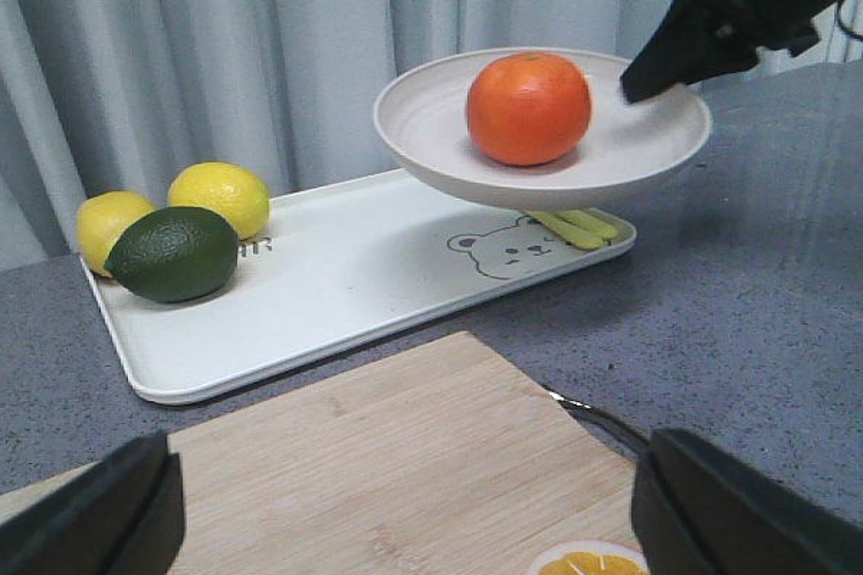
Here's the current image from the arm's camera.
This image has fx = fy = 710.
**Question:** How much further along its pointing direction must the tool tip go to reach the level of the plate at (637, 144)?
A. 20.4 cm
B. 34.7 cm
**Answer:** B

**Question:** how far do the fingers have to go forward to get to the white tray at (363, 259)
A. 42.7 cm
B. 25.5 cm
**Answer:** A

**Question:** Which way is the glossy red-orange orange from the gripper, left or right?
A. left
B. right
**Answer:** B

**Question:** If we only count the gripper's forward direction, how far is the glossy red-orange orange from the fingertips?
A. 30.3 cm
B. 111.2 cm
C. 58.0 cm
**Answer:** A

**Question:** How far is the white tray at (363, 259) laterally from where the fingertips are?
A. left 2.7 cm
B. right 2.7 cm
**Answer:** A

**Question:** The plate at (637, 144) — how much sideways and how much up or down to line up?
A. right 14.7 cm, then up 1.7 cm
B. left 14.7 cm, then up 1.7 cm
**Answer:** A

